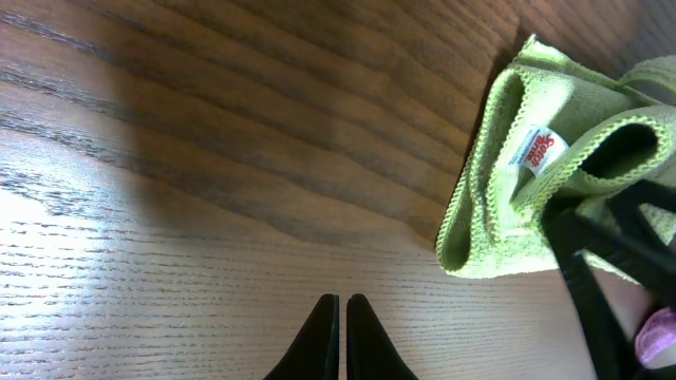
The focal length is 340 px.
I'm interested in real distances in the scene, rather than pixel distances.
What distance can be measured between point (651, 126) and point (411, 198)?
0.094 metres

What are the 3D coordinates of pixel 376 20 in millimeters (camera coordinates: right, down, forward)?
(12, -58, 116)

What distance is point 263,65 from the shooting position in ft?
0.346

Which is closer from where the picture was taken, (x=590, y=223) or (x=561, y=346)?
(x=590, y=223)

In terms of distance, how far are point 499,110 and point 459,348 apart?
0.524ft

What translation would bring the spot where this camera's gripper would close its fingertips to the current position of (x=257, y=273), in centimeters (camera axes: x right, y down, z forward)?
(-3.1, -0.2, 3.7)

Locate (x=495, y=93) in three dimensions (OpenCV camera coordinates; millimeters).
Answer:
(65, -41, 144)

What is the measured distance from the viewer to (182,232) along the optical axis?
0.372 ft

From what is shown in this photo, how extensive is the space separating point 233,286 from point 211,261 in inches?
0.58

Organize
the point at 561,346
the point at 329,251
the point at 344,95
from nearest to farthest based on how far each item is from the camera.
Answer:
1. the point at 344,95
2. the point at 329,251
3. the point at 561,346

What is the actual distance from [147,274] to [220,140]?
0.051m

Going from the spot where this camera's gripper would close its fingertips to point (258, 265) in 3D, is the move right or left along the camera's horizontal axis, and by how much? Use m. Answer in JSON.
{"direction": "left", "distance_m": 0.031}

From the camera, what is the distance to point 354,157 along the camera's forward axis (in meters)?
0.133

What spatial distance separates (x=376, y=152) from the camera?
5.36 inches

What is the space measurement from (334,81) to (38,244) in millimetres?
101

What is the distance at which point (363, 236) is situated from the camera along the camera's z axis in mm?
150

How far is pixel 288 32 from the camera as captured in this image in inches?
4.14

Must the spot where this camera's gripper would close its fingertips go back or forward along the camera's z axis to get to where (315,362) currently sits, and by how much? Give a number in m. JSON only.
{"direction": "back", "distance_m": 0.037}

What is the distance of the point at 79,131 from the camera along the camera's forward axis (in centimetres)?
9.1

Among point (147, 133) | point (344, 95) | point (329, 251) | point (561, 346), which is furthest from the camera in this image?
point (561, 346)

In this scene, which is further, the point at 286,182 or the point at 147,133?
the point at 286,182

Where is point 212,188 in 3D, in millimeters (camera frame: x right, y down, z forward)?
(-42, -1, 113)

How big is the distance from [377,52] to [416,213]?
2.92 inches

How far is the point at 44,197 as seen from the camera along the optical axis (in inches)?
3.65

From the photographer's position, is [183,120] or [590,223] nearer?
[183,120]

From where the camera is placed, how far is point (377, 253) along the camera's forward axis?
0.516 feet

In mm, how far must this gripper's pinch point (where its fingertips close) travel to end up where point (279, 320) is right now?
61
